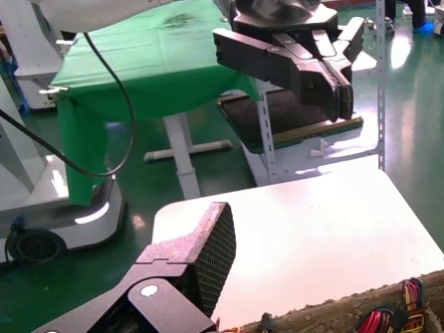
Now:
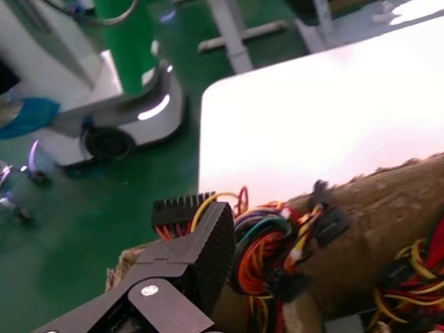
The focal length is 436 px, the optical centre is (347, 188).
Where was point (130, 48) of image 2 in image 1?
[86, 161]
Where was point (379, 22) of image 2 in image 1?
[316, 156]
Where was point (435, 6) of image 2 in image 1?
[364, 146]
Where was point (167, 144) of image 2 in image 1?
[99, 250]
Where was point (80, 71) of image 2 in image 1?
[21, 173]
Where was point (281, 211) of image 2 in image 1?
out of view
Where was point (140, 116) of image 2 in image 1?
[77, 221]
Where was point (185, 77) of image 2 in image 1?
[127, 183]
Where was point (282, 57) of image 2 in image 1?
[225, 175]
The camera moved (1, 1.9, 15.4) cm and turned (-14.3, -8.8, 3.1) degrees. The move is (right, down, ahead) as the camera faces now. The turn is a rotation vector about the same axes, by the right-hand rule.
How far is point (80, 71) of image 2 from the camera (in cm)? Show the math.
Same point in image 1: (21, 173)
Lens distortion: small
Corrected for the turn = (21, 173) rotated by (14.3, 8.8, -3.1) degrees = (104, 83)
Parallax in x = 104 - 80 = 24 px
Pixels from centre = 104 - 347 = -243 px
Depth = (focal length * move right - pixels from centre * move ahead) / parallax = (436 * 1 - (-243) * 15.4) / 24 = (436 - (-3742.2)) / 24 = 4178.2 / 24 = 174.1 cm
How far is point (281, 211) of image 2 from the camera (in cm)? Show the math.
Same point in image 1: out of view, so can't triangulate
Estimated depth ~ 28.3 cm
